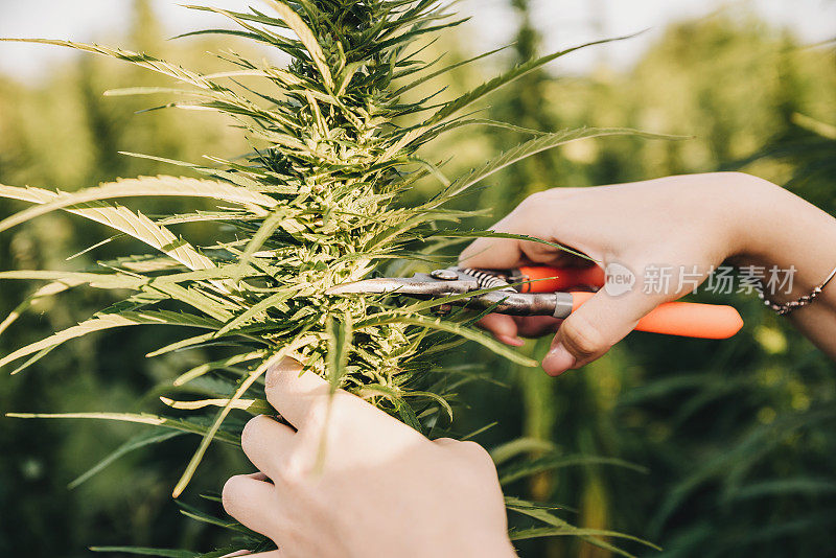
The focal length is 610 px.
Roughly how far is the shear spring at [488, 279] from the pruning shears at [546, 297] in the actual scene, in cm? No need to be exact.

about 3cm

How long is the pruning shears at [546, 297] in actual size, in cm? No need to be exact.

about 19cm

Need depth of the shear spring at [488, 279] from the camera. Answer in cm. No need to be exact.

about 28cm

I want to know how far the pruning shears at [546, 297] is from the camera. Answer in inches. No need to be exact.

about 11in

